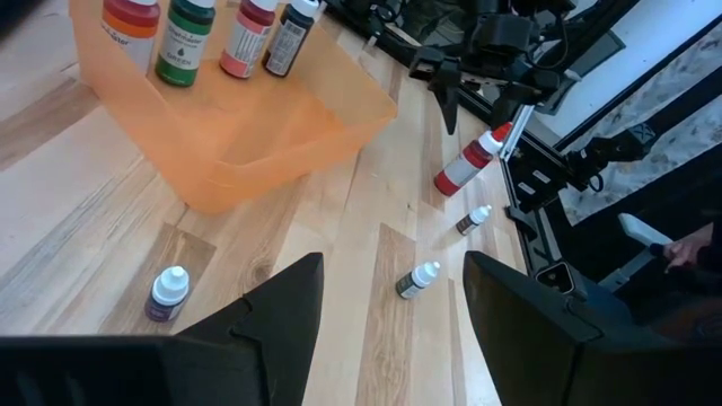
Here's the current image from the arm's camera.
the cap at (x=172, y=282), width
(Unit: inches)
0.9 inches
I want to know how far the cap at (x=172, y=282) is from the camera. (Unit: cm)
19.8 centimeters
